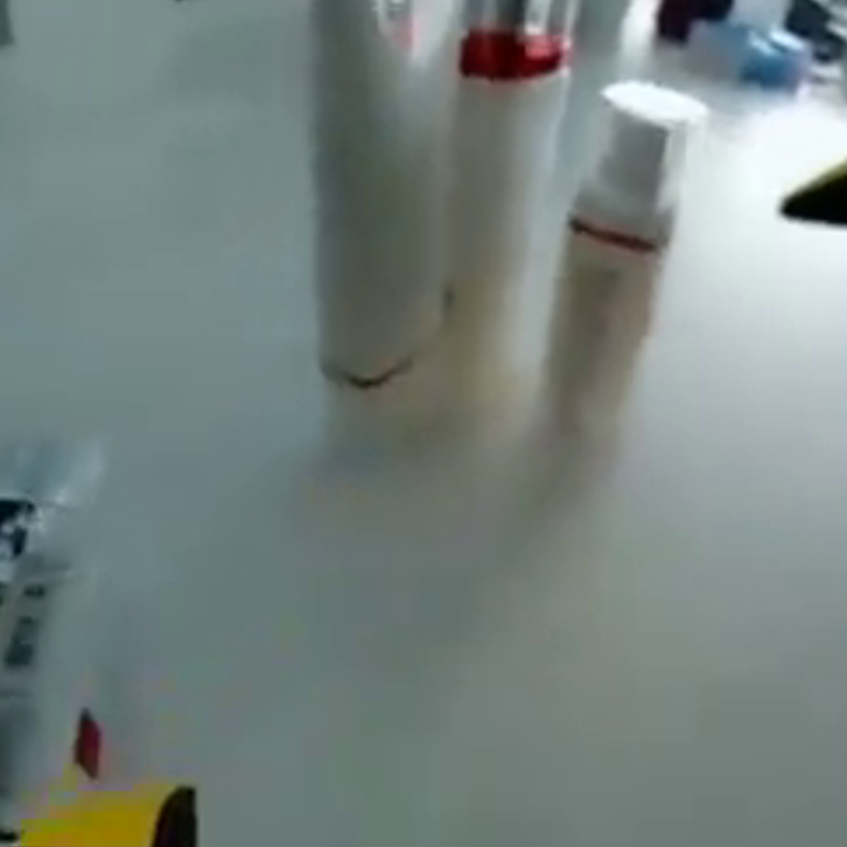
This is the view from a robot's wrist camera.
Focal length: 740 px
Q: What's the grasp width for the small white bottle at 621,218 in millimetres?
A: Approximately 29 mm.
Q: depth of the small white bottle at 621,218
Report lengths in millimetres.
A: Estimated at 204 mm.
